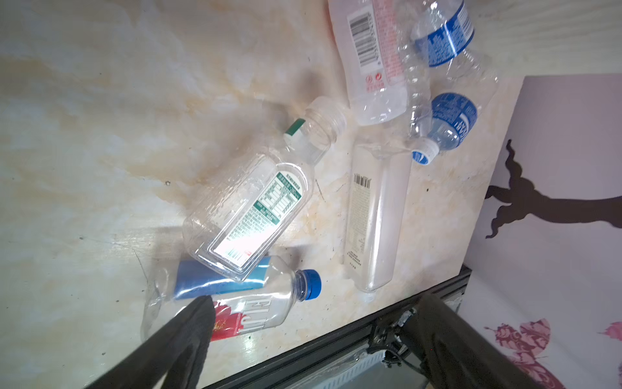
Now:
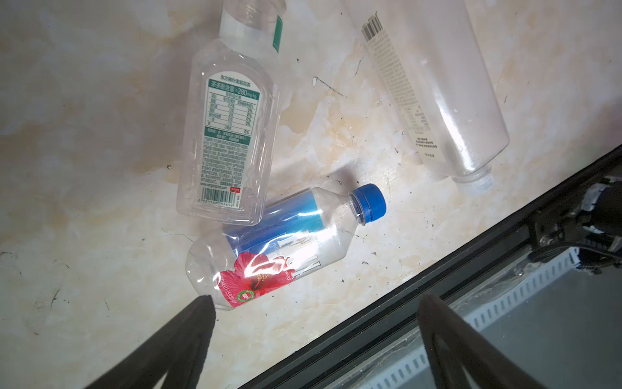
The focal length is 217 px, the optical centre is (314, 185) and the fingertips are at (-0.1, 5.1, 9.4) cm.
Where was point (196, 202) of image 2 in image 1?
[212, 249]
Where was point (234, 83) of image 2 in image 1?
[291, 183]
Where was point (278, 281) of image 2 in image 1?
[226, 332]
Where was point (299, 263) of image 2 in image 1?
[250, 322]
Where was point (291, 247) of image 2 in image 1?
[253, 307]
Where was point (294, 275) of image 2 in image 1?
[240, 331]
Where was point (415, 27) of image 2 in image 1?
[385, 200]
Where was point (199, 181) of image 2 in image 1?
[227, 236]
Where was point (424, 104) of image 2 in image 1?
[368, 241]
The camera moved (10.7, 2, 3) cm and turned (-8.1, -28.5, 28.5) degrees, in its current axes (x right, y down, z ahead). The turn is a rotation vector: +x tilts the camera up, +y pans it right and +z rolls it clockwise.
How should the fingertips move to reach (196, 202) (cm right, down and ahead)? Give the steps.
Same point in image 1: (212, 249)
Lens distortion: small
Without the rotation = (212, 249) rotated by (8.1, 28.5, -28.5) degrees = (355, 226)
Disparity in x = 355 - 196 = 159 px
Pixels from centre = 355 - 314 = 41 px
Depth = (focal length * move right - pixels from centre * move ahead) / disparity = (217 * 10.7 - 41 * 3) / 159 = (2321.9 - 123) / 159 = 2198.9 / 159 = 13.8 cm
Right of the camera = (x - centre x) * depth / focal length = (196 - 314) * 13.8 / 217 = -7.5 cm
Down from the camera = (y - centre y) * depth / focal length = (202 - 185) * 13.8 / 217 = 1.1 cm
From the fingertips = (right, down, depth) - fingertips = (-7.5, 1.1, 13.8) - (-0.1, 5.1, 9.4) = (-7.4, -4.0, 4.4) cm
Between the fingers? no
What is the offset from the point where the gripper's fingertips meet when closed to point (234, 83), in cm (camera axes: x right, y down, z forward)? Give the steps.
Same point in image 1: (291, 183)
Lens distortion: small
Without the rotation = (291, 183) rotated by (8.1, 28.5, -28.5) degrees = (393, 135)
Disparity in x = 393 - 234 = 159 px
Pixels from centre = 393 - 314 = 79 px
Depth = (focal length * move right - pixels from centre * move ahead) / disparity = (217 * 10.7 - 79 * 3) / 159 = (2321.9 - 237) / 159 = 2084.9 / 159 = 13.1 cm
Right of the camera ≈ -4.9 cm
Down from the camera ≈ -5.7 cm
From the fingertips = (right, down, depth) - fingertips = (-4.9, -5.7, 13.1) - (-0.1, 5.1, 9.4) = (-4.8, -10.8, 3.7) cm
Between the fingers? no
